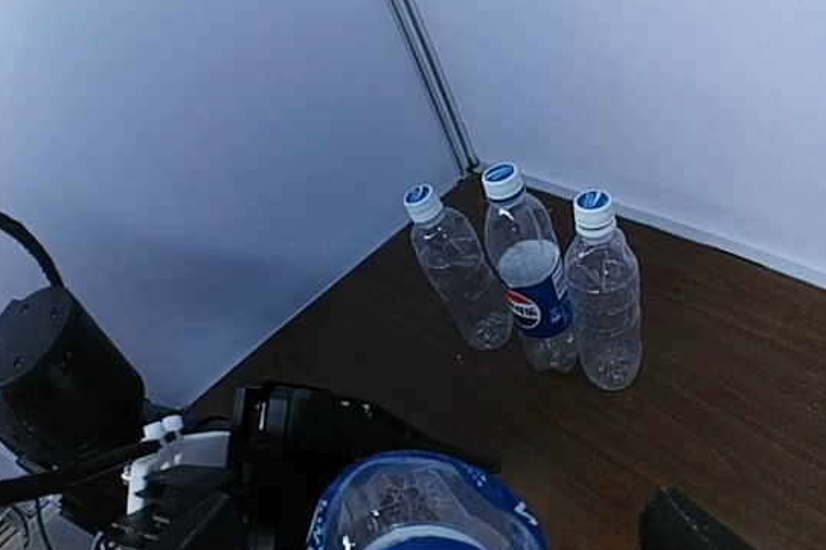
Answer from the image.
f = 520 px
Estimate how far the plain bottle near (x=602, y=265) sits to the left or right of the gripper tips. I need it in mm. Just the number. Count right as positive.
+126
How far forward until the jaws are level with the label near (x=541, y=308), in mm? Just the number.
334
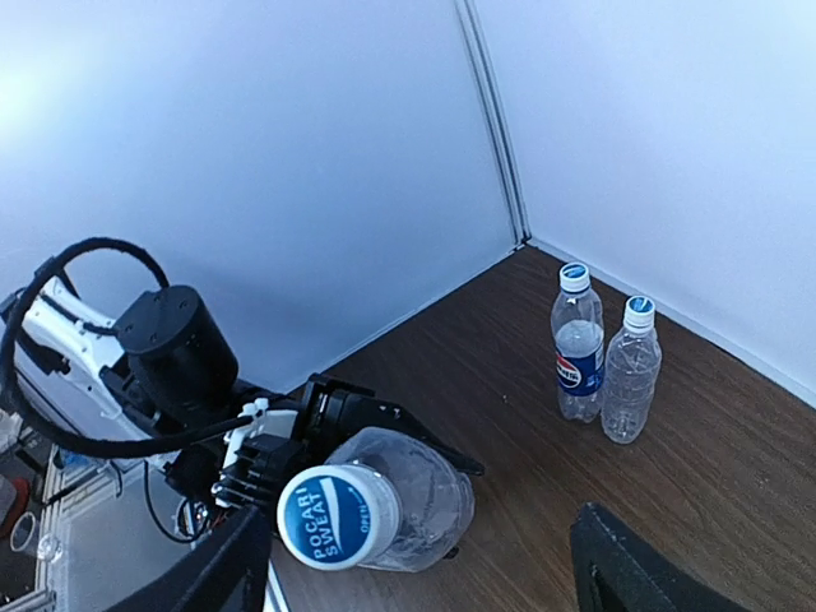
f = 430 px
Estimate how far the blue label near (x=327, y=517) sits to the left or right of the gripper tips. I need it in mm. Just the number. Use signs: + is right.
-24
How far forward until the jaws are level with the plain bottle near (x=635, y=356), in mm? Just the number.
281
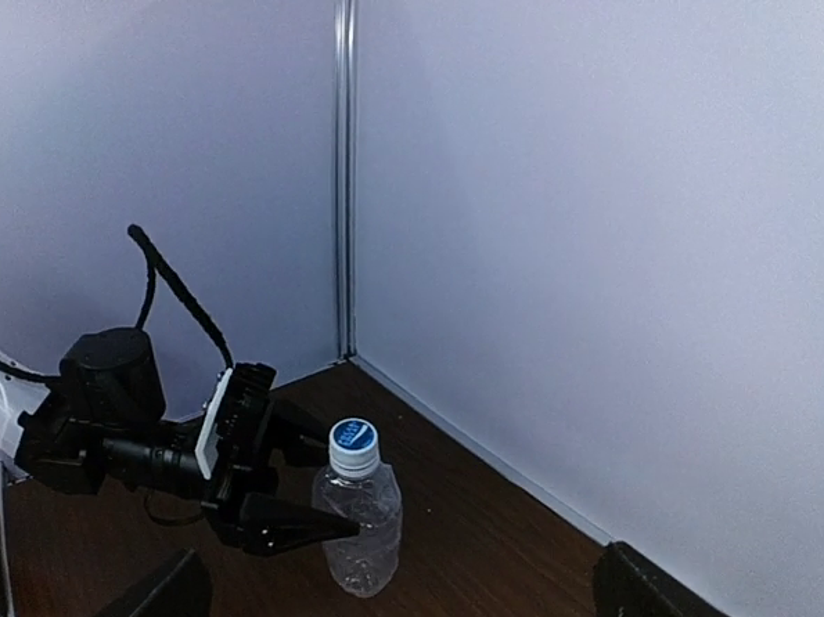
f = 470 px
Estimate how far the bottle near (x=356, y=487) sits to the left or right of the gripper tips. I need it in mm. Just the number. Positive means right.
-28
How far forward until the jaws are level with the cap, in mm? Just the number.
157
